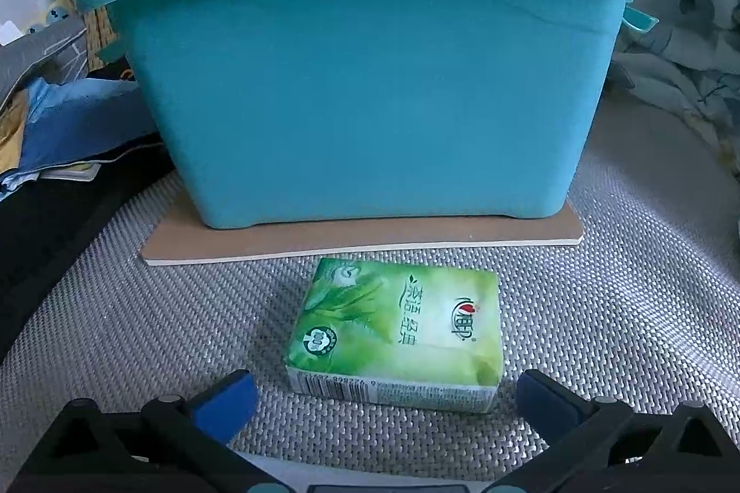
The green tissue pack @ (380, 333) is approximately 2.8 inches in width.
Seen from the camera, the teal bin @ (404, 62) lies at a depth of 5.5 inches.
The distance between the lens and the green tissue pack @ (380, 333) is 5.3 inches.
